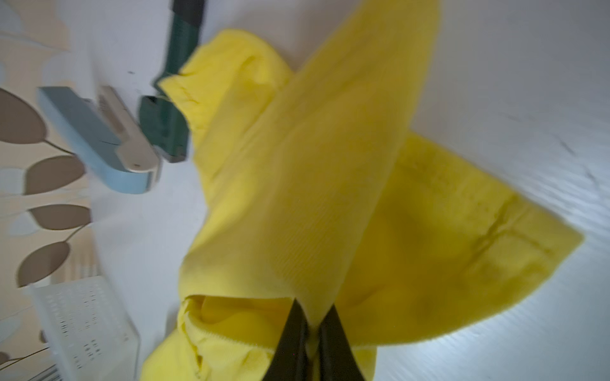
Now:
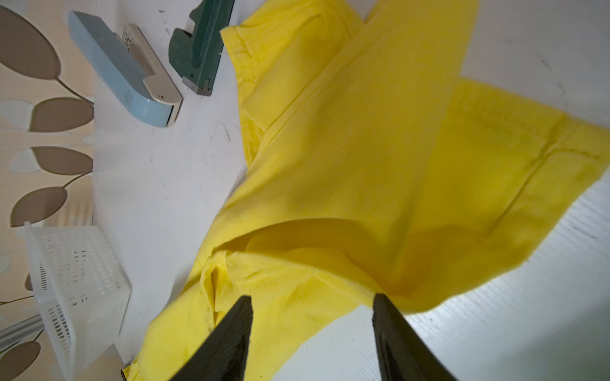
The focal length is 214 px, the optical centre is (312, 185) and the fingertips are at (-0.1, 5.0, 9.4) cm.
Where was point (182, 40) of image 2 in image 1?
[148, 109]
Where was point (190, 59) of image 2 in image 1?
[158, 128]
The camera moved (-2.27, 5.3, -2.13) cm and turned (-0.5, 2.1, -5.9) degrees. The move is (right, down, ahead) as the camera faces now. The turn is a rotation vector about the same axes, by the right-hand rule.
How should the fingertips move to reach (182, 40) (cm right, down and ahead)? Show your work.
Match in image 1: (148, 109)
Lens distortion: small, but non-square pixels can throw off triangulation
Depth by eye ≈ 22.0 cm
Right of the camera ≈ -13.5 cm
Down from the camera ≈ -14.0 cm
From the fingertips = (right, down, depth) - fingertips = (-13.5, -14.0, 22.0) - (-0.1, 5.0, 9.4) = (-13.4, -19.0, 12.6) cm
Between the fingers? no
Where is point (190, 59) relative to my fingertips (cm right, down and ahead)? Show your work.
Match in image 1: (158, 128)
Lens distortion: small, but non-square pixels can throw off triangulation
Depth by eye ≈ 22.0 cm
Right of the camera ≈ -12.7 cm
Down from the camera ≈ -12.2 cm
From the fingertips = (right, down, depth) - fingertips = (-12.7, -12.2, 22.0) - (-0.1, 5.0, 9.4) = (-12.6, -17.2, 12.6) cm
Between the fingers? no
